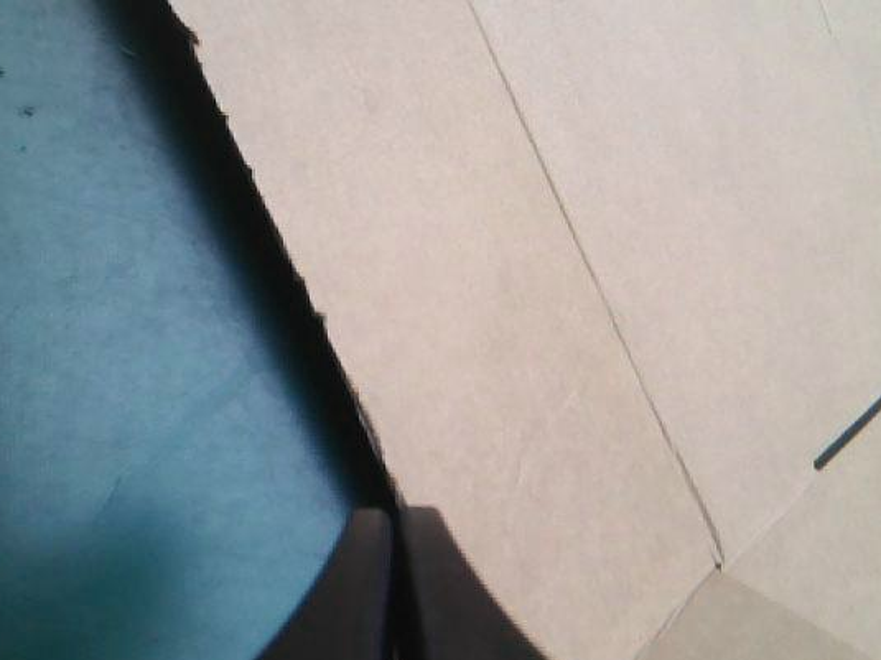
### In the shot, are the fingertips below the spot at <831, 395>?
Yes.

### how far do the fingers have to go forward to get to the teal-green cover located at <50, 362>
6.8 centimeters or so.

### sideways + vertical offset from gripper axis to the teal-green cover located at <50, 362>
Move the gripper 7.5 centimeters left and 0.6 centimeters up.

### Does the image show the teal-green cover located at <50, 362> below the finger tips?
No.

